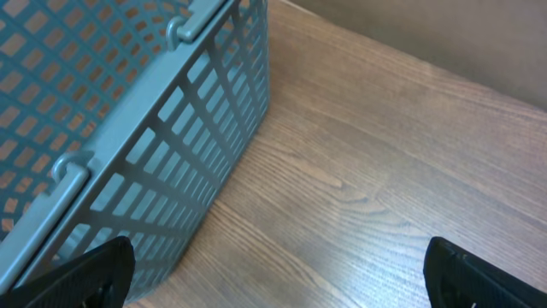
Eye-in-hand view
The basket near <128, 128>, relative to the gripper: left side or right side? left
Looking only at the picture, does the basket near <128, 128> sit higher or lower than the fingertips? higher
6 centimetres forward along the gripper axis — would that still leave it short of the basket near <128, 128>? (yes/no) yes
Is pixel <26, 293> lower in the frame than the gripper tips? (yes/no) yes
